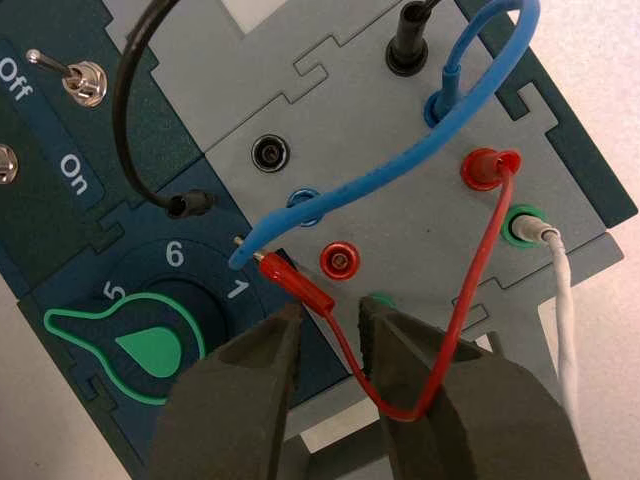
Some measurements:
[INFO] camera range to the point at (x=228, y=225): 15.8 centimetres
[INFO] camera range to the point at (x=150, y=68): 15.6 centimetres
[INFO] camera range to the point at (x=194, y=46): 15.2 centimetres
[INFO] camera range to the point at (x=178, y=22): 15.1 centimetres
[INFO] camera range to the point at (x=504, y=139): 13.8 centimetres
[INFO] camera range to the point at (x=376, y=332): 11.6 centimetres
